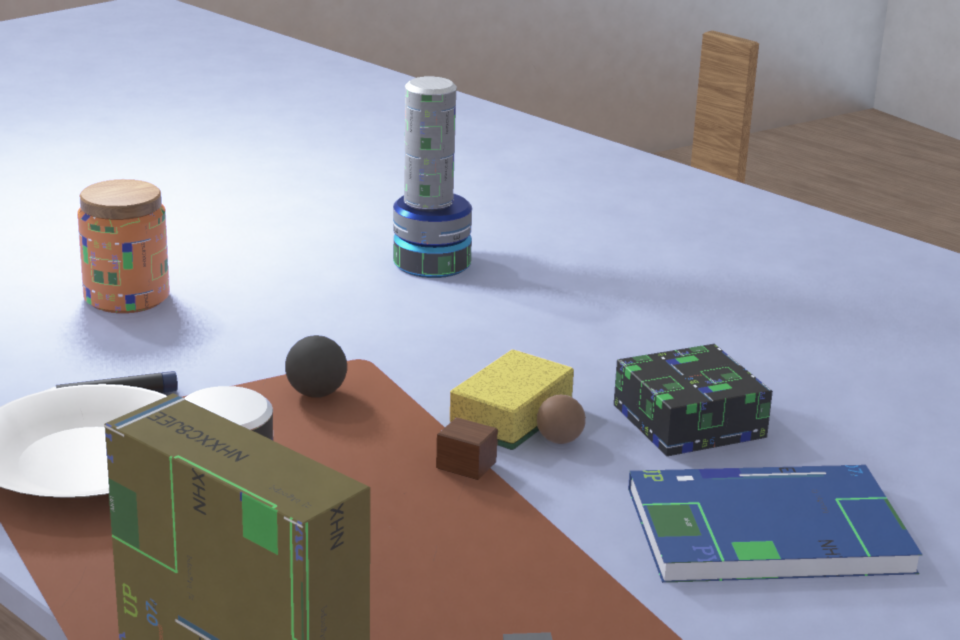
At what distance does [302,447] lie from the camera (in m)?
1.43

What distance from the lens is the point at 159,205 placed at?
65.05 inches

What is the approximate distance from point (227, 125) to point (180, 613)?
49.01 inches

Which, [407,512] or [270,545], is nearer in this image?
[270,545]

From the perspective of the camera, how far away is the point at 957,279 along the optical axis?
71.63 inches

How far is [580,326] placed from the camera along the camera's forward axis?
5.501 feet

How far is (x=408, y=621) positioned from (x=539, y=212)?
840mm

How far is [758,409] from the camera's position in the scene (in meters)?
1.46

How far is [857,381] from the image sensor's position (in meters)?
1.58

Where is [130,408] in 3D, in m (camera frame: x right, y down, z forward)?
(-0.306, 0.078, 1.457)

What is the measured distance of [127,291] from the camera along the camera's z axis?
165.3 centimetres

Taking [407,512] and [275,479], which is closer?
[275,479]

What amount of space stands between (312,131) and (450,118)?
0.52m

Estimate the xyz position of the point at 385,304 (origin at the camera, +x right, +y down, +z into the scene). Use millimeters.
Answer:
(-97, -16, 1710)

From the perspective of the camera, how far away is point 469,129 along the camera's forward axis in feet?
7.33

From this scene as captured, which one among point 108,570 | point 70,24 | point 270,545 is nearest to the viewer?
point 270,545

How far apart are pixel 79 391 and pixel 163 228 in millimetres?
252
